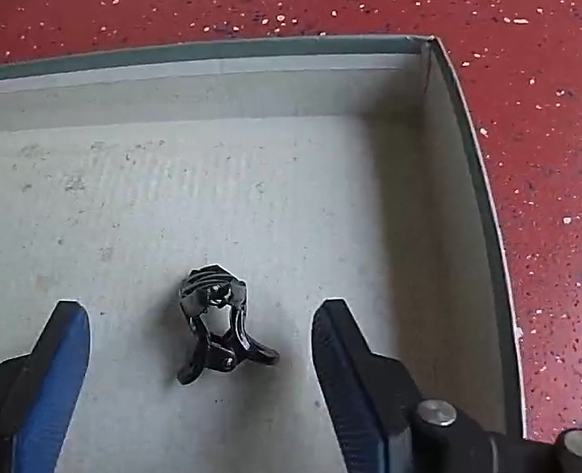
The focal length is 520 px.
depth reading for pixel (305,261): 156 millimetres.
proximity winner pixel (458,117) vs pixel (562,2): Pixel (458,117).
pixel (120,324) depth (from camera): 147 millimetres.
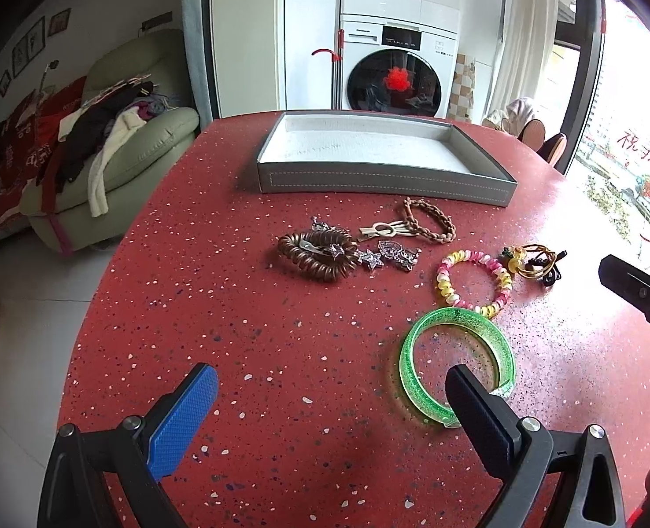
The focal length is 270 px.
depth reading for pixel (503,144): 463 millimetres.
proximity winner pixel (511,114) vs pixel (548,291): Pixel (548,291).
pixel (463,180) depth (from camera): 249 millimetres.
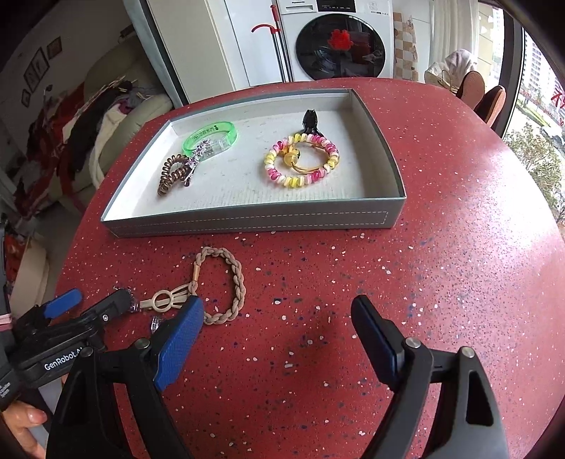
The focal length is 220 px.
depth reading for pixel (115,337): 146 millimetres.
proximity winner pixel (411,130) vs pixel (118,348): Pixel (118,348).
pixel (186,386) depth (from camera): 119 millimetres.
